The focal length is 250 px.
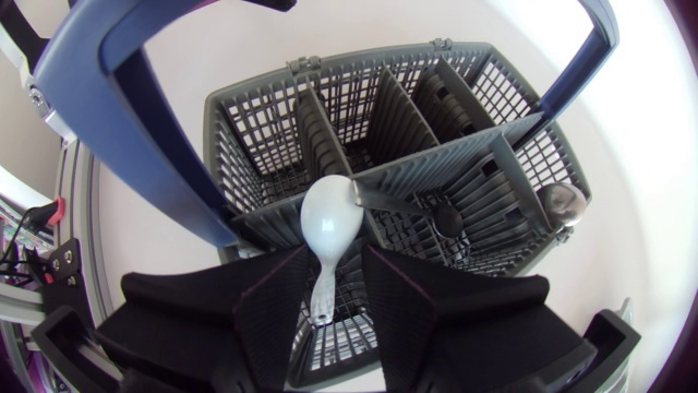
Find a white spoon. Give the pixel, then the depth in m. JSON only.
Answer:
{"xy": [329, 223], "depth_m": 0.097}

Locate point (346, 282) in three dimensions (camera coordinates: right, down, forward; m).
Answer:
(0.006, 0.081, 0.192)

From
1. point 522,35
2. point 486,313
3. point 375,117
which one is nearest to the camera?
point 486,313

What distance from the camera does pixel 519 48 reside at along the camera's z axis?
0.362 m

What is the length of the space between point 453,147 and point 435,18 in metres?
0.389

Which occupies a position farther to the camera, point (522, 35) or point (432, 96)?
point (522, 35)

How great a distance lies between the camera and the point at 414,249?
20.1cm

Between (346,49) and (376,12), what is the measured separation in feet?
0.436

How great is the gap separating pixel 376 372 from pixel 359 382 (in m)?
0.018

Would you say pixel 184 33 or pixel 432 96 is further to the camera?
pixel 184 33

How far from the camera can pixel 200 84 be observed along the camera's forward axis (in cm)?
27.1

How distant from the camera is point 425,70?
0.562 feet

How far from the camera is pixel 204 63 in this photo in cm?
28.6

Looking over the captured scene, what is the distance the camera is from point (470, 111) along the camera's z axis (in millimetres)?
154

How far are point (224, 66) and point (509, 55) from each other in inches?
19.42

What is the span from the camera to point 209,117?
0.424ft

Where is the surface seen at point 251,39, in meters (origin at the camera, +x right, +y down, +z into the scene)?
(-0.130, -0.213, 0.306)

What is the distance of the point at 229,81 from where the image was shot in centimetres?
27.3
